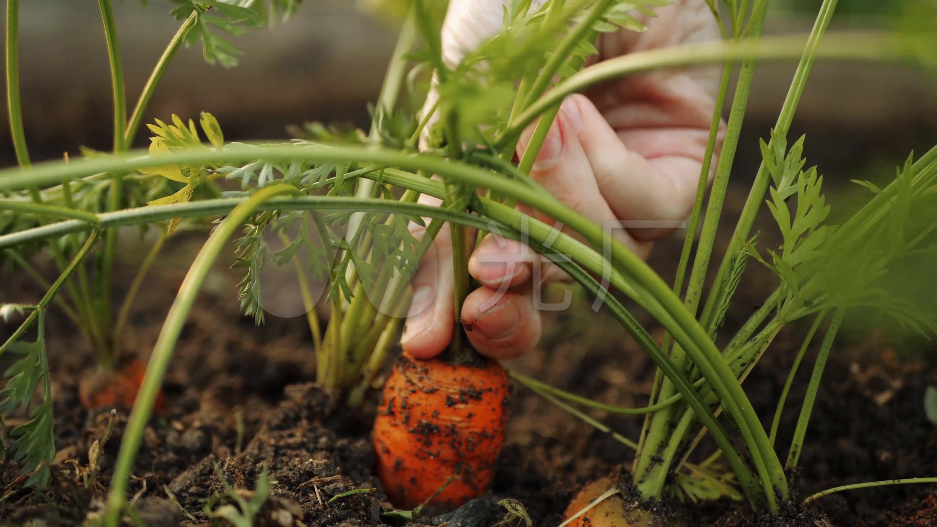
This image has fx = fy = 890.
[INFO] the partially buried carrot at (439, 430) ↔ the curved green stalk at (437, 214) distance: 9.7 centimetres
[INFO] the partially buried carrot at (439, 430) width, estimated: 3.9 centimetres
